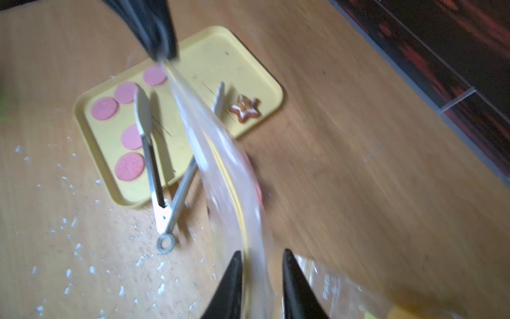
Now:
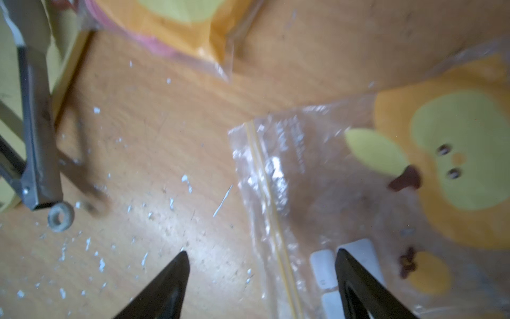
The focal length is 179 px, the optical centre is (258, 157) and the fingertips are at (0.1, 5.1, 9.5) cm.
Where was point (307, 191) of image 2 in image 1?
out of view
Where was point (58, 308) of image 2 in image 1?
[111, 300]
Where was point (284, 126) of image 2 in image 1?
[330, 280]
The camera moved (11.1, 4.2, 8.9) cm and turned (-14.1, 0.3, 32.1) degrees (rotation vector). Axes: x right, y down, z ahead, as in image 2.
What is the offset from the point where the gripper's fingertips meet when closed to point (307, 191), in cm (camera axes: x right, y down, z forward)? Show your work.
In image 1: out of view, so can't triangulate
Depth by eye ≈ 14.9 cm
Right of the camera ≈ 4.1 cm
Down from the camera ≈ 2.6 cm
From the fingertips = (right, down, depth) - fingertips = (4.1, 2.6, 14.9) - (0.1, 5.1, 9.5) = (4.0, -2.5, 5.4) cm
Between the fingers? no
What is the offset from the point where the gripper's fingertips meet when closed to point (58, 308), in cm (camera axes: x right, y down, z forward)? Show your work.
In image 1: (111, 300)
Lens distortion: small
Corrected for the turn = (111, 300) rotated by (14.1, -0.3, -32.1) degrees = (206, 284)
Disparity in x = 206 - 58 = 148 px
Pixels from centre = 206 - 258 = -52 px
Depth = (focal length * move right - pixels from centre * move ahead) / disparity = (179 * 11.1 - (-52) * 8.9) / 148 = (1986.9 - (-462.8)) / 148 = 2449.7 / 148 = 16.6 cm
Right of the camera ≈ -18.5 cm
Down from the camera ≈ 13.0 cm
From the fingertips = (right, down, depth) - fingertips = (-18.5, 13.0, 16.6) - (0.1, 5.1, 9.5) = (-18.6, 7.9, 7.1) cm
Between the fingers? no
